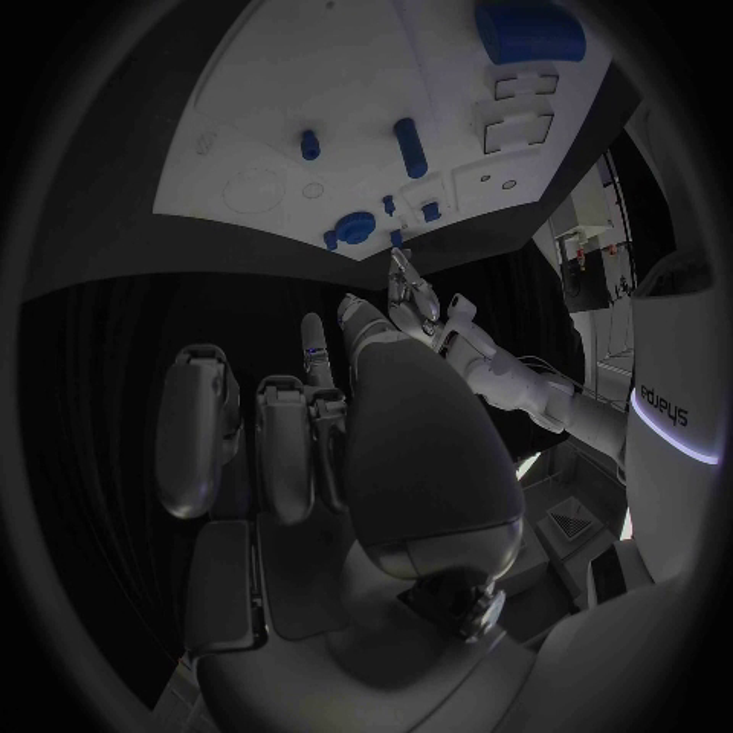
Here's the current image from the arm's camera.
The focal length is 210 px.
For this image, is pixel (440, 182) less than 17 inches away from the camera? Write 1 for yes and 0 for no.
1
For this image, is pixel (521, 341) less than 100 inches away from the camera? Write 1 for yes and 0 for no.
1
For this image, is pixel (487, 287) less than 30 inches away from the camera? Write 1 for yes and 0 for no.
0
For this image, is pixel (420, 200) less than 5 inches away from the camera? Write 1 for yes and 0 for no.
0
For this image, is pixel (504, 319) less than 20 inches away from the camera? Write 1 for yes and 0 for no.
0
For this image, is pixel (321, 229) less than 4.8 inches away from the camera? Write 1 for yes and 0 for no.
0
camera to pixel (248, 196) distance pls
Measure in inches. No need to be exact. Tell me briefly.
In camera coordinates, pixel (248, 196) has a depth of 6 inches.
